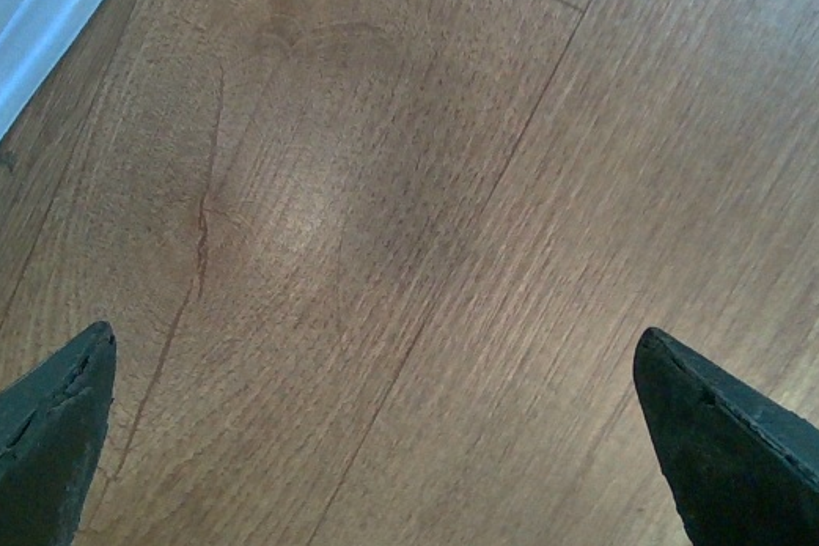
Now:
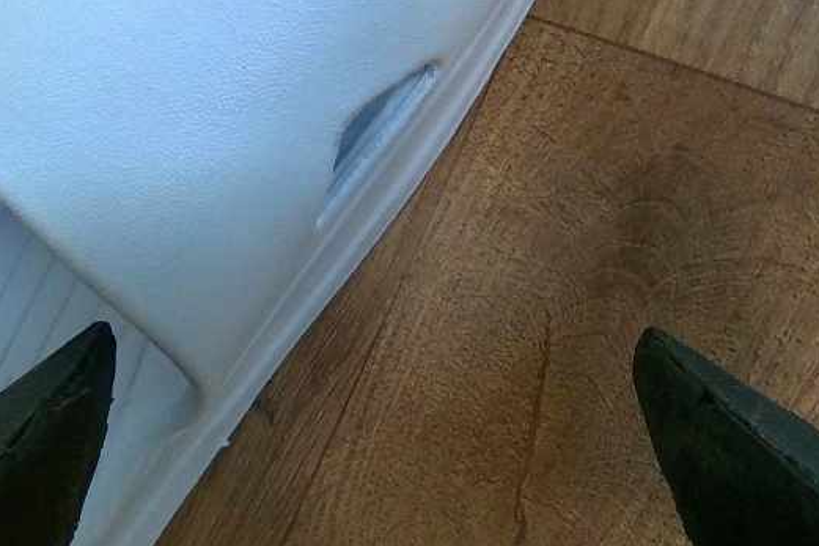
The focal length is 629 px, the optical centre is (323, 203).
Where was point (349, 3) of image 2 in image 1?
out of view
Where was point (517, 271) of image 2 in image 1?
[200, 37]
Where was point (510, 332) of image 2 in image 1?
[195, 85]
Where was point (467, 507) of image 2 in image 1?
[165, 222]
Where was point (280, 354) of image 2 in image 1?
[13, 106]
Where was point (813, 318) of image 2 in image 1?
[389, 64]
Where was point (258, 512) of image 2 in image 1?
[1, 248]
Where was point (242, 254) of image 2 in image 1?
out of view
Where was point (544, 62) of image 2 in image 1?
out of view
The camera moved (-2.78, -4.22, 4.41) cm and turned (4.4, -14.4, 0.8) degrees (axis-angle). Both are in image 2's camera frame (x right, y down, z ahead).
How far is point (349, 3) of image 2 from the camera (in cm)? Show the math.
Match in image 1: out of view, so can't triangulate
Estimated depth ~ 8.5 cm
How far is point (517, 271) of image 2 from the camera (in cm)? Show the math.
Match in image 1: (200, 37)
Lens distortion: small
With the camera's turn undone = (200, 37) rotated by (-4.4, 14.4, -0.8) degrees = (359, 91)
Shift in y = 91 - 271 = -180 px
Pixels from centre = 91 - 203 = -112 px
Depth = (focal length * move down - pixels from centre * move ahead) / shift = (629 * (-4.22) - (-112) * 4.41) / (-180) = (-2654.38 - (-493.92)) / (-180) = -2160.46 / (-180) = 12.0 cm
